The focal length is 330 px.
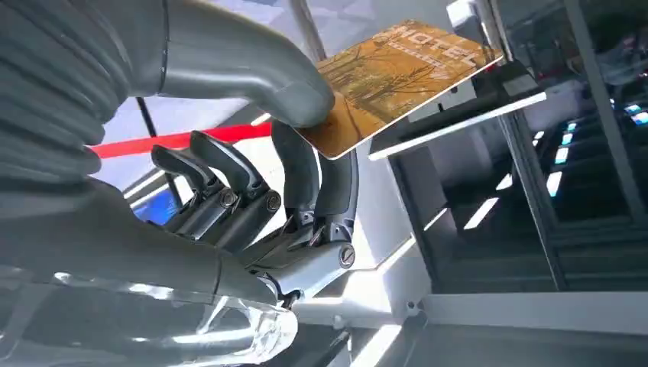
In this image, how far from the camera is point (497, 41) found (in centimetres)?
117.6
